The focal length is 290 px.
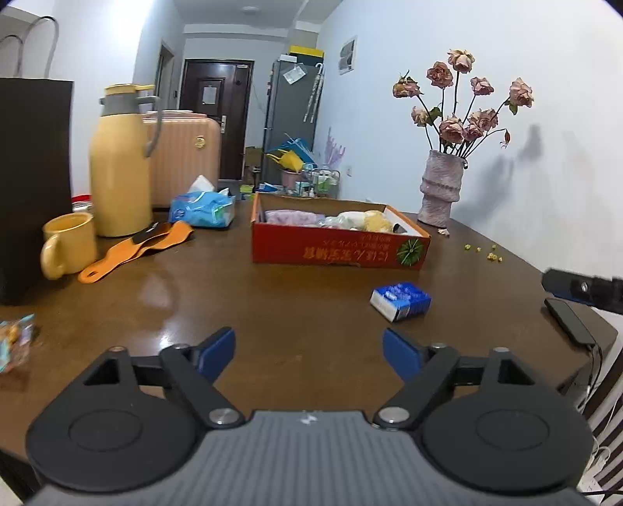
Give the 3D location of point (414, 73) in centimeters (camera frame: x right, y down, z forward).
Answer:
(54.8, -99.2, 124.8)

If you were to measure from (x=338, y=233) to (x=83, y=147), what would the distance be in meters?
3.00

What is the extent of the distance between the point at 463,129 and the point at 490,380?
755mm

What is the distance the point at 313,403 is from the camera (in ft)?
0.80

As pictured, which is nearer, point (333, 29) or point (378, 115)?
point (378, 115)

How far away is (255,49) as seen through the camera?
3.83m

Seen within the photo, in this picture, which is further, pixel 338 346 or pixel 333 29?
pixel 333 29

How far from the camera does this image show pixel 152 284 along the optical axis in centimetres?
37.6

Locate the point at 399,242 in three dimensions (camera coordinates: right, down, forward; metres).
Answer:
(0.160, -0.031, 0.508)

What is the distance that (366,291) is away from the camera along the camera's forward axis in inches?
17.62

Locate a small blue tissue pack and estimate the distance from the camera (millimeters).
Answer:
[401, 301], 379 millimeters

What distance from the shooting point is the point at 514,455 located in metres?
0.04

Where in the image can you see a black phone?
(568,320)

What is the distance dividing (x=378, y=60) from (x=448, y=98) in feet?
2.90

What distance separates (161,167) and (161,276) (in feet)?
1.16

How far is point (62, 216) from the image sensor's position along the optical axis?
371 mm

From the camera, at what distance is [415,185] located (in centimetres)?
135.4

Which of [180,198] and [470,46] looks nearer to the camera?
[180,198]

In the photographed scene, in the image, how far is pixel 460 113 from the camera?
37.83 inches

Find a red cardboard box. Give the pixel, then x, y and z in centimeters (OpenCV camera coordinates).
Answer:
[338, 249], at (4.7, -1.8, 49.5)

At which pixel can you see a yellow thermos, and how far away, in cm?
(118, 171), 45.1 cm
